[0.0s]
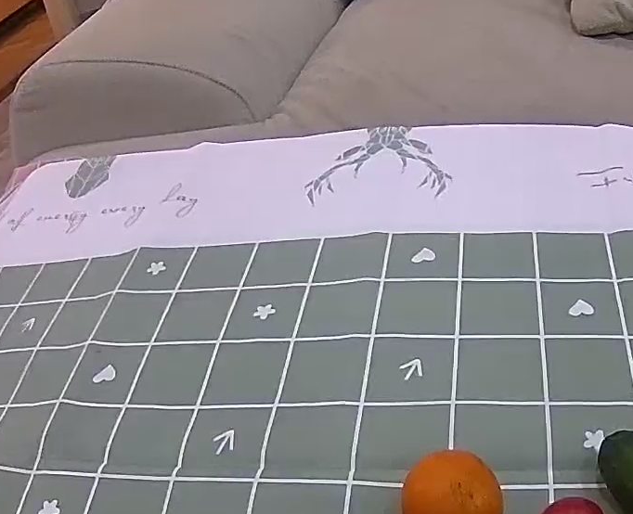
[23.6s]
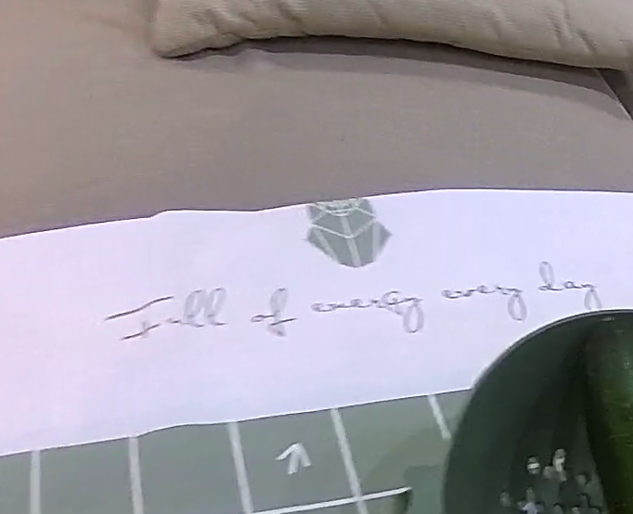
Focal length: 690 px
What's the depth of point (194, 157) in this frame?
Estimated at 46.7 cm.
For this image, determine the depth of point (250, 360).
Approximately 34.1 cm.
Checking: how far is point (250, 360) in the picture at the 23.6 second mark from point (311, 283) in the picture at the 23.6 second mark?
Roughly 6.3 cm.
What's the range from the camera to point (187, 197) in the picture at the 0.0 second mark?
Around 57.8 cm.
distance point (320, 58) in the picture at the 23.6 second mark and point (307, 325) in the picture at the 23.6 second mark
The distance is about 28.1 cm.
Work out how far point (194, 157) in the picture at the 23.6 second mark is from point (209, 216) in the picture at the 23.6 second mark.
Estimated: 6.7 cm.
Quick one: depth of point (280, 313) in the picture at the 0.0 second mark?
Depth: 43.4 cm.
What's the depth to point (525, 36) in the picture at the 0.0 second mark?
Its depth is about 71.3 cm.
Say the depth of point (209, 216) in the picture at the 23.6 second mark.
Around 42.1 cm.
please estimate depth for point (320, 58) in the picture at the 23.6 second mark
55.8 cm or so.
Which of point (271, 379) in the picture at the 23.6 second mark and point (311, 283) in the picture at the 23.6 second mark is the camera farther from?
The farther one is point (311, 283) in the picture at the 23.6 second mark.
